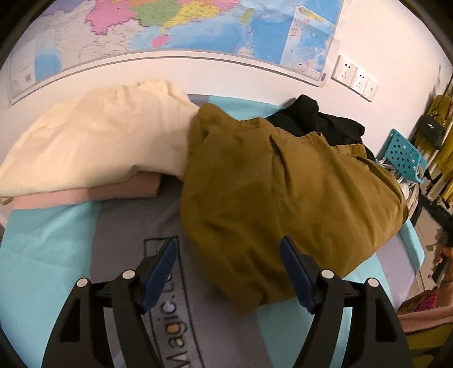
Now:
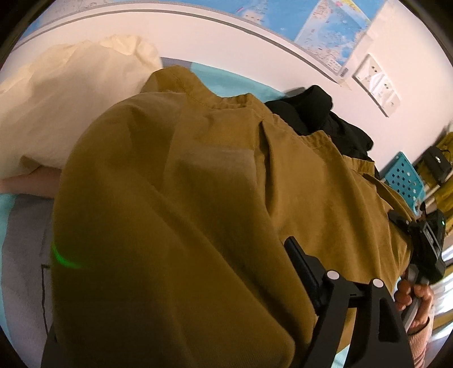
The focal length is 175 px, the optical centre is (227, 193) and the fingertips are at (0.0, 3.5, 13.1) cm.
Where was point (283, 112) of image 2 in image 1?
[282, 122]
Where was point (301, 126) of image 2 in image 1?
[298, 129]
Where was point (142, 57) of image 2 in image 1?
[177, 97]
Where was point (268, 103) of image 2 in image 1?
[271, 118]
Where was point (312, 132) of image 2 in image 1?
[306, 133]
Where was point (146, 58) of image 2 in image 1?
[179, 97]
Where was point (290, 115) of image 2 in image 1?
[288, 123]
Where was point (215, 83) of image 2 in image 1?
[229, 108]
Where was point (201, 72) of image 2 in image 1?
[218, 102]
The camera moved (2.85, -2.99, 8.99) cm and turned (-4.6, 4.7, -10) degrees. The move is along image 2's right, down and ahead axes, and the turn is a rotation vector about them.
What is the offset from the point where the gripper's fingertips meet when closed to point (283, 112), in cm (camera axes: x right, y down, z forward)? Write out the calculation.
Same point in image 1: (282, 122)
Lens distortion: too large to triangulate
Estimated depth ≈ 27.7 cm
Right of the camera ≈ 10.0 cm
Down from the camera ≈ -14.6 cm
From the fingertips = (right, down, depth) − fingertips = (10.0, -14.6, 27.7) − (0.0, 3.5, 13.1) = (10.0, -18.1, 14.6) cm
If I closed now, would that point be between the fingertips? no
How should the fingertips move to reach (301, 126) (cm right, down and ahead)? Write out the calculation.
Same point in image 1: (298, 129)
Lens distortion: too large to triangulate
Estimated depth ≈ 28.0 cm
Right of the camera ≈ 13.5 cm
Down from the camera ≈ -12.3 cm
From the fingertips = (right, down, depth) − fingertips = (13.5, -12.3, 28.0) − (0.0, 3.5, 13.1) = (13.5, -15.8, 14.9) cm
If I closed now, would that point be between the fingertips? no
